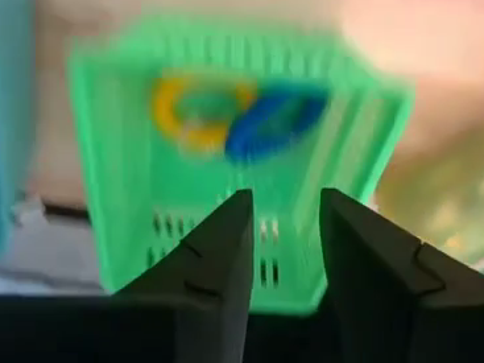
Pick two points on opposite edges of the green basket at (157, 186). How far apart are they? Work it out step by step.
Physical size: about 11.4 cm
Edges: (79, 140), (376, 184)
Size in the image = sqrt((376 - 79)^2 + (184 - 140)^2) = 300 px
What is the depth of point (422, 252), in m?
0.071
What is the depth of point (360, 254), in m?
0.078
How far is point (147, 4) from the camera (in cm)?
18.2
